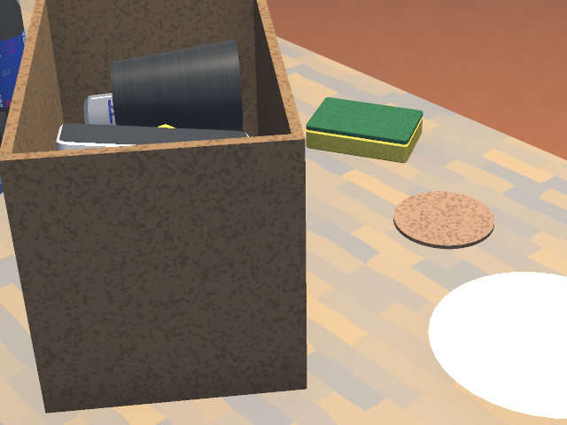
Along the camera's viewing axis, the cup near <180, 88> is 82 cm out.
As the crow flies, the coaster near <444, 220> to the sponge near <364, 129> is 16 cm.
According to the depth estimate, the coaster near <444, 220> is 99 cm from the camera.
